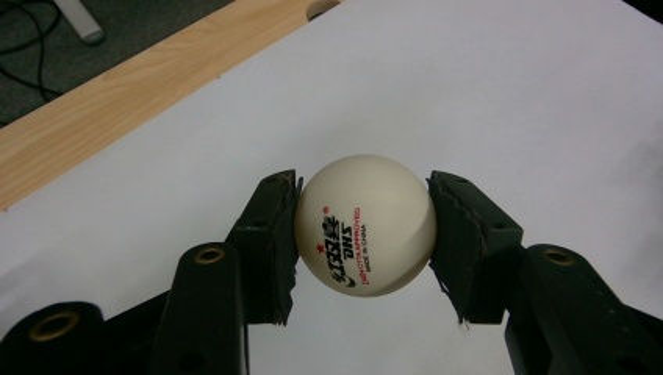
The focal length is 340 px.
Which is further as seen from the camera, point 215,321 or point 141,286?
point 141,286

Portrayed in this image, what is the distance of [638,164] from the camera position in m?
0.297

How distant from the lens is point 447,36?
349 millimetres

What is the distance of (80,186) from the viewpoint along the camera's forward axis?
27.3cm

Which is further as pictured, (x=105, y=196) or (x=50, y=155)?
(x=50, y=155)

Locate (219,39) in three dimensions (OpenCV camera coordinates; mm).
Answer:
(-121, -160, 365)

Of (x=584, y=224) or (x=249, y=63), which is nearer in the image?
(x=584, y=224)

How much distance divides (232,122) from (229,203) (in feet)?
0.251

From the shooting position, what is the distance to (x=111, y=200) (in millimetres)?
269

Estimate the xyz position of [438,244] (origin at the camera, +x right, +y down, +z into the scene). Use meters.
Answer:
(0.029, 0.016, 0.093)

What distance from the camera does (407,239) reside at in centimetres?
8.5

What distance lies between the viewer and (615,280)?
0.258 meters

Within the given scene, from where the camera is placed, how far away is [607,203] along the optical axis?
0.925ft

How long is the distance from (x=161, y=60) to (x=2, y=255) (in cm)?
22.0

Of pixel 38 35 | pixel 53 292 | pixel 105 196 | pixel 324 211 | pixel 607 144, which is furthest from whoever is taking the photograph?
pixel 38 35

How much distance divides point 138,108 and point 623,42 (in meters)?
0.497

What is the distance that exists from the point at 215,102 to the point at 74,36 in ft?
4.041

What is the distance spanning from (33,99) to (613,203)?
4.709 ft

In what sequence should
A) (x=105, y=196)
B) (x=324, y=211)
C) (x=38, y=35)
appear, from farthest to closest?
(x=38, y=35)
(x=105, y=196)
(x=324, y=211)

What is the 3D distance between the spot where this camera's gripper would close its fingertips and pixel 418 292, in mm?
162

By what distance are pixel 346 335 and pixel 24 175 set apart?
31.0cm

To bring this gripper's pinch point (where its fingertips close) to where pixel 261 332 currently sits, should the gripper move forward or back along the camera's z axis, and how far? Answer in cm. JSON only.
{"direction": "forward", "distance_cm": 12.2}

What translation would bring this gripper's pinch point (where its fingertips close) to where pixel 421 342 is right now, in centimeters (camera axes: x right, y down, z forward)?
(5.3, 10.1, 12.3)

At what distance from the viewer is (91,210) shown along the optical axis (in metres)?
0.266

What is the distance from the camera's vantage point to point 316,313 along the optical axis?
0.242 metres

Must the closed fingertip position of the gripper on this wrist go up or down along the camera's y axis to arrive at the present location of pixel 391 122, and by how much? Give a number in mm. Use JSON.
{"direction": "up", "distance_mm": 66}

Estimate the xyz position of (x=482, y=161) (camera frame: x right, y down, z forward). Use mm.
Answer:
(131, -23, 294)
